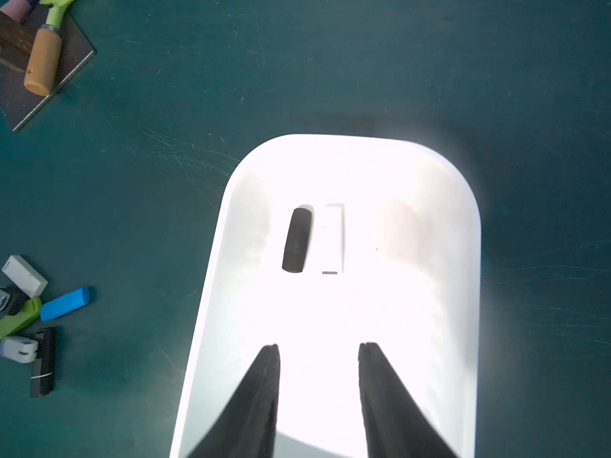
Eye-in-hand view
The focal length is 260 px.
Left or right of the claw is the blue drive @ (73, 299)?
left
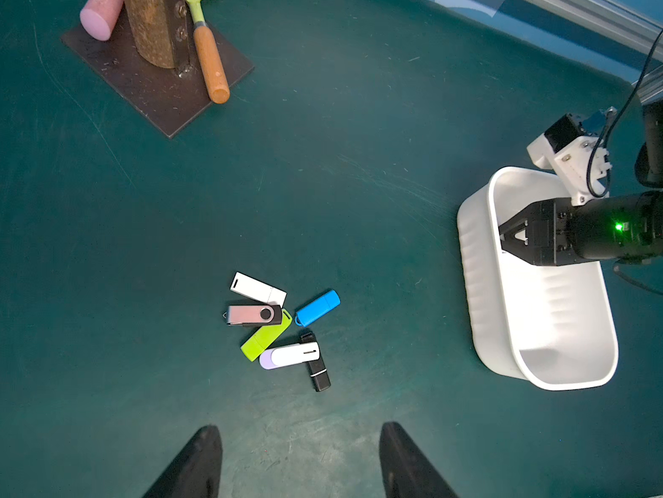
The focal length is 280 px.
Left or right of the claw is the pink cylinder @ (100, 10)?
left
